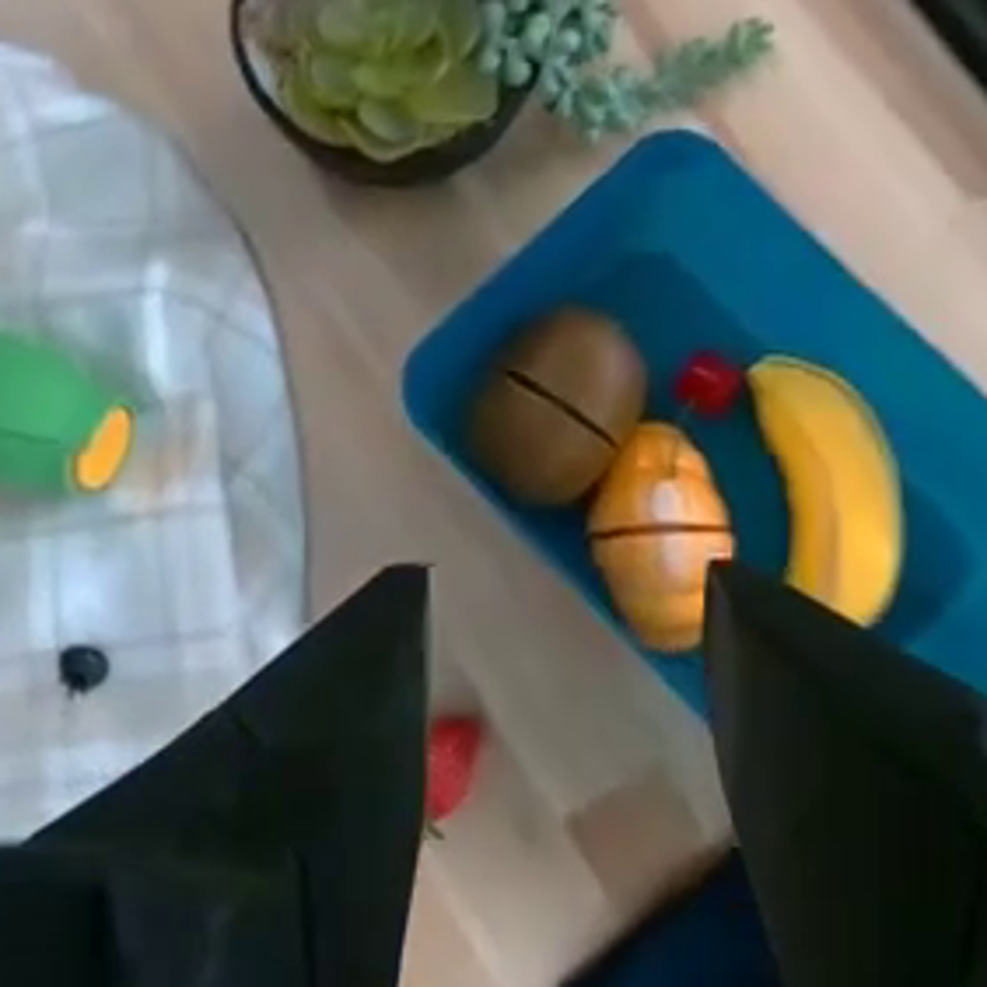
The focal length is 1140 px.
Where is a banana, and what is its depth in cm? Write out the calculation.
Location: (831, 484)
Edges: (784, 496), (897, 475)
Apparent span = sqrt((897 - 784)**2 + (496 - 475)**2) = 115 px
True span ~ 3.6 cm
Distance from the camera = focal length * true span / apparent span = 1140 * 3.6 / 115 = 35.7 cm
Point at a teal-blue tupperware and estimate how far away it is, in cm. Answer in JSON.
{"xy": [978, 540], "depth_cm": 38.4}
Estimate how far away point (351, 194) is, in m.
0.414
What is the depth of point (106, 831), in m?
0.059
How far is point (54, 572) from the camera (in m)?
0.358
